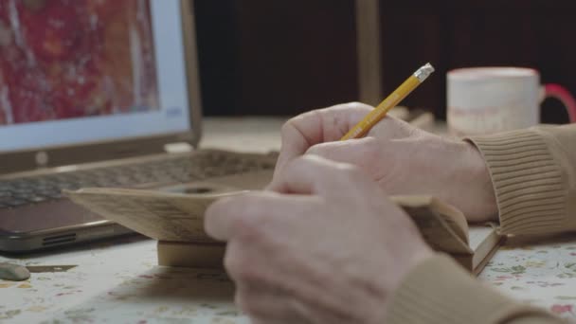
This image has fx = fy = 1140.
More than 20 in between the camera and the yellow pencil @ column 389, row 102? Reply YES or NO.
YES
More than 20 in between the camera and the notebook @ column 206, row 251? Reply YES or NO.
YES
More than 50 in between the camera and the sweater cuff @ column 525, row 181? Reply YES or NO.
NO
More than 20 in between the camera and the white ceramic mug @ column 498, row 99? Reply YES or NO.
YES
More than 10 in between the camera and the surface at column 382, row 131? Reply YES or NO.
YES
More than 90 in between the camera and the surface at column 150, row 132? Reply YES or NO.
NO
